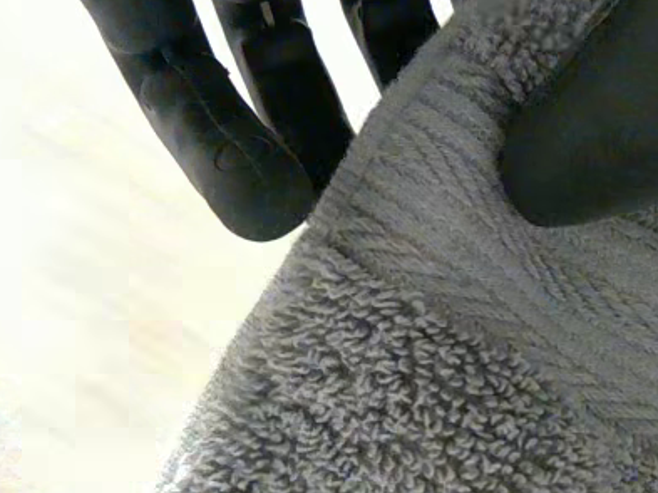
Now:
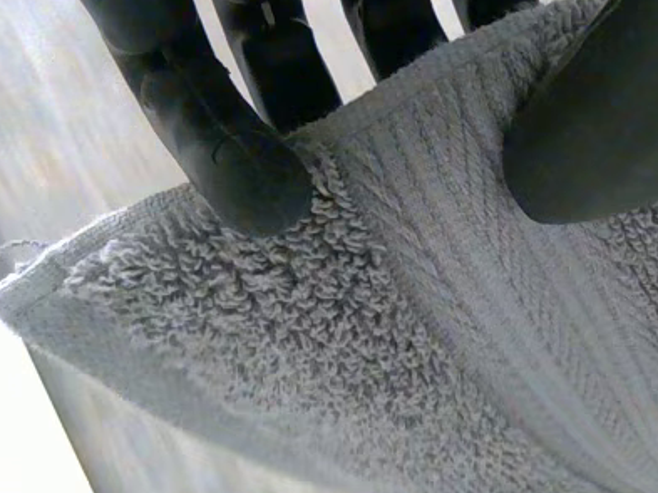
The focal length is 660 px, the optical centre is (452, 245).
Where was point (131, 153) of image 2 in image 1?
[80, 380]
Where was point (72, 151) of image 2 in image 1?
[24, 376]
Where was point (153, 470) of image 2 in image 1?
out of view
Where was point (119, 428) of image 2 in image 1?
out of view
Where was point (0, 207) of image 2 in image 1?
out of view
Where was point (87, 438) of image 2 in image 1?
out of view
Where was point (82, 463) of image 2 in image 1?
out of view
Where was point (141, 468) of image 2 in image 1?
out of view
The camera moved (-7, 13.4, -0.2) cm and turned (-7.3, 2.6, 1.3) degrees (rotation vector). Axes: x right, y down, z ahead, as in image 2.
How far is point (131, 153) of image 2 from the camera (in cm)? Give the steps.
Same point in image 1: (80, 380)
Lens distortion: small
Without the rotation = (80, 380) rotated by (7.3, -2.6, -1.3) degrees = (49, 305)
Shift in y = 305 - 153 = 152 px
Pixels from centre = 305 - 245 = 60 px
Depth = (focal length * move down - pixels from centre * move ahead) / shift = (660 * 13.4 - 60 * (-0.2)) / 152 = (8844 - (-12)) / 152 = 8856 / 152 = 58.3 cm
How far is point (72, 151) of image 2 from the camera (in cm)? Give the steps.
Same point in image 1: (24, 376)
Lens distortion: small
Without the rotation = (24, 376) rotated by (7.3, -2.6, -1.3) degrees = (-9, 303)
Shift in y = 303 - 151 = 152 px
Pixels from centre = 303 - 245 = 58 px
Depth = (focal length * move down - pixels from centre * move ahead) / shift = (660 * 13.4 - 58 * (-0.2)) / 152 = (8844 - (-11.6)) / 152 = 8855.6 / 152 = 58.3 cm
